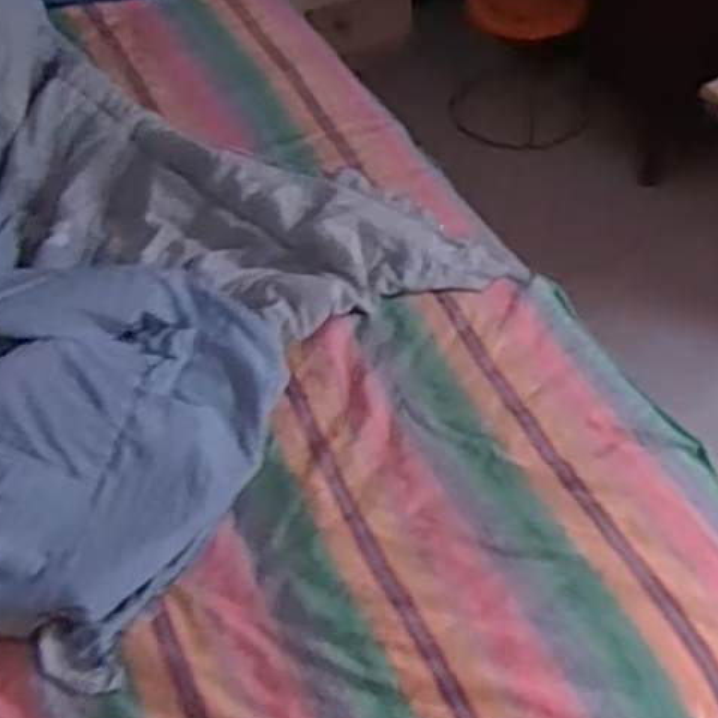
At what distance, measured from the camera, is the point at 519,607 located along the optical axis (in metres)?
0.994

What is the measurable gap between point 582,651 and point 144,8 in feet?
4.803

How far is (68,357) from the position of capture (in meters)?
1.095

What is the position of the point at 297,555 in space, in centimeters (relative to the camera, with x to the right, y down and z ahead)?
(-6.9, 22.8, 107.7)

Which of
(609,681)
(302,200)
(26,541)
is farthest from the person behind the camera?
(302,200)

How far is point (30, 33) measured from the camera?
1.626 meters

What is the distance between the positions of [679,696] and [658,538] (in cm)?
19.2

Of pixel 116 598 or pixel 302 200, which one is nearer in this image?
pixel 116 598

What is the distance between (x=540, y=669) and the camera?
0.941m

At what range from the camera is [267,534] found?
110.1cm

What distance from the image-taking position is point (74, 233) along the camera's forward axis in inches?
56.24

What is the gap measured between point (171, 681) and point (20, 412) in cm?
33.1

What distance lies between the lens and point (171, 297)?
3.872 feet

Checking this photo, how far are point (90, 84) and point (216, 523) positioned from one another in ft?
3.020

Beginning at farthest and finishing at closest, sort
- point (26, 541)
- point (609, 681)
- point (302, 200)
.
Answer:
point (302, 200), point (26, 541), point (609, 681)

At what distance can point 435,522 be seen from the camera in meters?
1.094

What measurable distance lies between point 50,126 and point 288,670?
3.429 feet

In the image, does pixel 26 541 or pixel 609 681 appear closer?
pixel 609 681

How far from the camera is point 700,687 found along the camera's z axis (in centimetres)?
93.7

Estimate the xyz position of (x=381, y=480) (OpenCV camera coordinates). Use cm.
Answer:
(2.9, 15.1, 114.3)

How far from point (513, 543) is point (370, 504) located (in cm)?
17.8

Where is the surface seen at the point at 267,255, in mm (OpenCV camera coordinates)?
(-129, -144, 1380)
